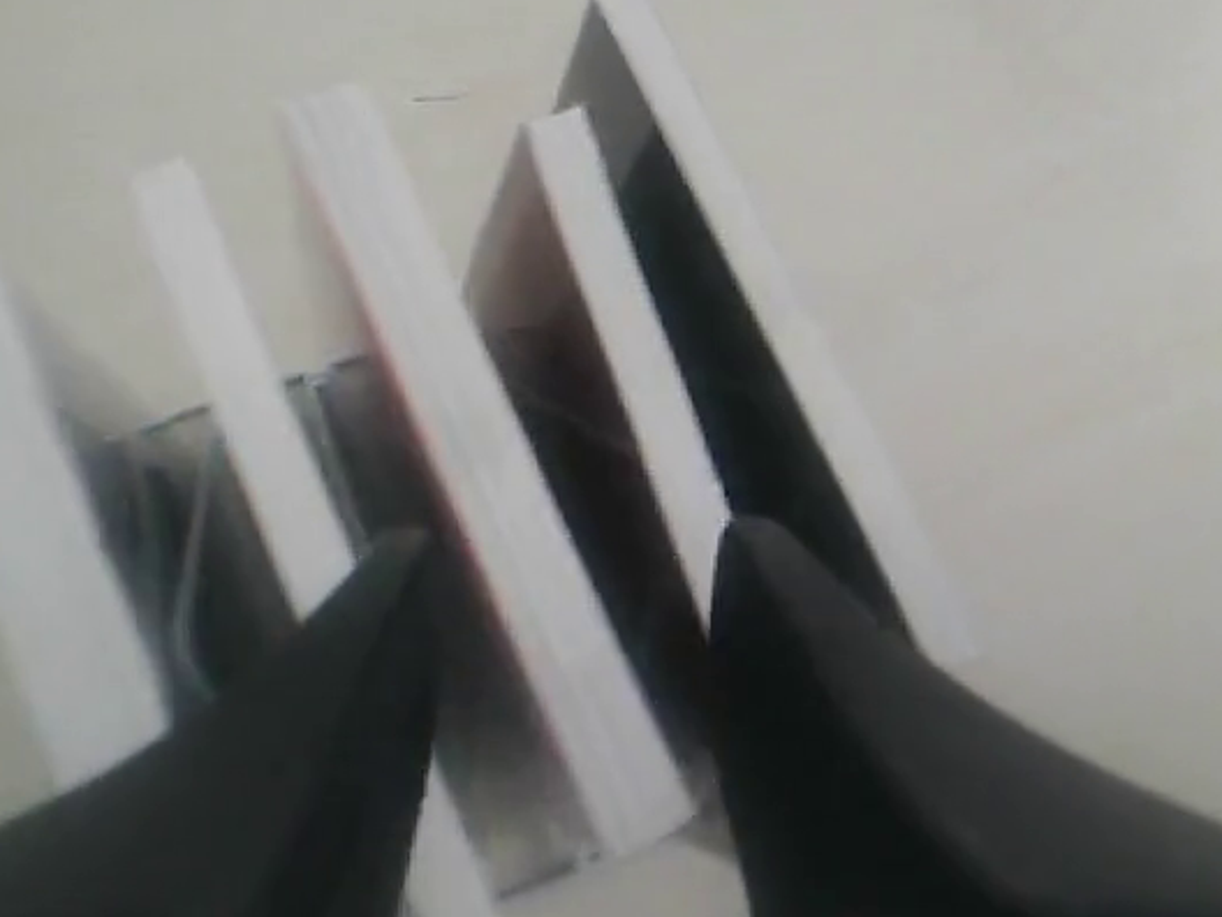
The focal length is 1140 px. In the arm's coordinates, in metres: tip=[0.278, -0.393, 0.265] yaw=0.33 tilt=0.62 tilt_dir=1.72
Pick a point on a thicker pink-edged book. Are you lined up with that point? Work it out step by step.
Thicker pink-edged book: at (491, 503)
Spot straight below the gripper: (531, 655)
Error right in the picture ≈ -0.007 m
Error up in the picture ≈ 0.026 m
Picture right, in the arm's axes = (cos(yaw), sin(yaw)) = (cos(0.33), sin(0.33)) = (0.946, 0.324)
Picture up, in the arm's axes = (-sin(yaw), cos(yaw)) = (-0.324, 0.946)
Move = error right * picture right + error up * picture up = -0.007 * (0.946, 0.324) + 0.026 * (-0.324, 0.946) = (-0.015, 0.022) m
New position = tip + move = (0.278, -0.393) + (-0.015, 0.022) = (0.263, -0.371) m
Distance to move = sqrt((-0.015)^2 + 0.022^2) = 0.027 m
Lined up (within 0.02 m)? 0.027 >= 0.02, so no
